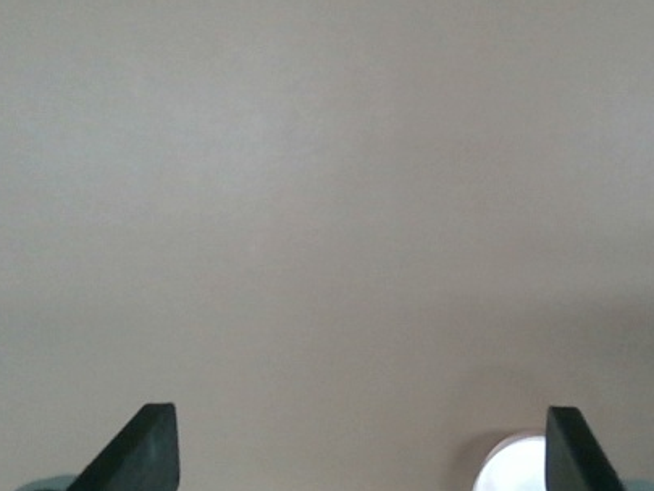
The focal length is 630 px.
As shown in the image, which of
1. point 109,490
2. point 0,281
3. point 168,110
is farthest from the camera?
point 0,281

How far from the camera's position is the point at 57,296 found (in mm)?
670

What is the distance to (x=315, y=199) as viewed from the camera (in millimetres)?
623

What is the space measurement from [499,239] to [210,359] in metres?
0.31

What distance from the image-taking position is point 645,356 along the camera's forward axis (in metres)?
0.59

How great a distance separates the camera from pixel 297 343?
64.0 cm

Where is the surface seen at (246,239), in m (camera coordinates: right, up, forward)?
(-0.078, 0.006, 0.637)

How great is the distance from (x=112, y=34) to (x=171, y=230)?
7.97 inches

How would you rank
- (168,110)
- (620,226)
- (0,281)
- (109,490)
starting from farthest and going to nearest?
(0,281)
(168,110)
(620,226)
(109,490)

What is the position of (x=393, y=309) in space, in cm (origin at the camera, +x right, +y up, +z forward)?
(6.7, -6.3, 62.3)

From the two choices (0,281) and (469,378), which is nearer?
(469,378)

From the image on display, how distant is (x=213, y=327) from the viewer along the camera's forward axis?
651 millimetres

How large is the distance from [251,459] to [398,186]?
31.4 centimetres

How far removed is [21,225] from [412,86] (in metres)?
0.42

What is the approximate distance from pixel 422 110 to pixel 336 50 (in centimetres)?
10.2

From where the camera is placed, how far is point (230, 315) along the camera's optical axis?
0.65m

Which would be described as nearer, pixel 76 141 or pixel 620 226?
pixel 620 226

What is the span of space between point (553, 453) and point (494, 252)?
18.79 inches

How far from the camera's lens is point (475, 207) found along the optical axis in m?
0.60

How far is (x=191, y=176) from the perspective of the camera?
638 mm

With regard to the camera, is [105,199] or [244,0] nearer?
[244,0]

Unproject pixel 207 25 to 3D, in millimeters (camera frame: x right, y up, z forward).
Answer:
(-117, 217, 620)

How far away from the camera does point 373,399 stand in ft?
2.08
